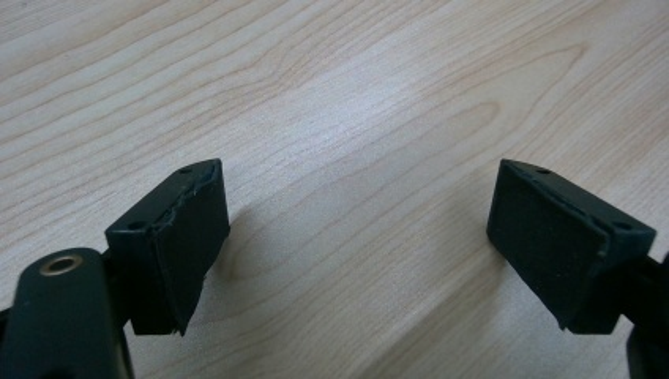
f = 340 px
I'd like the distance from the camera to the surface at (196, 128). I need it in centimetres. -> I'd say 11.7 centimeters.
I'd like the distance from the camera to the surface at (155, 166). I need it in centimetres. -> I'd say 11.1 centimeters.
I'd like the distance from the camera to the surface at (480, 337). I need it in centimetres. -> I'd say 9.0 centimeters.
